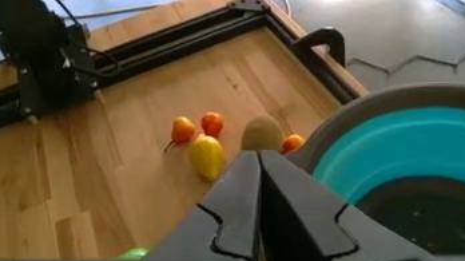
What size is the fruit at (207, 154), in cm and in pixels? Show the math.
Physical size ≈ 5.4 cm
Endpoints: (207, 135), (207, 180)
Size in pixels = 180 - 135 = 45 px
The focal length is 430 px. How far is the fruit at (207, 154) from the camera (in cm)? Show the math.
Depth = focal length · physical size / size in pixels = 430 · 5.4 / 45 = 51.6 cm
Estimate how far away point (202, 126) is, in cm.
58.9
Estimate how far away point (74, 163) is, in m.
0.601
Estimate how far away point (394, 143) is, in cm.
31.7
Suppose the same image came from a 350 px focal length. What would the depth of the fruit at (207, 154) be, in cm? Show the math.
Depth = focal length · physical size / size in pixels = 350 · 5.4 / 45 = 42.0 cm
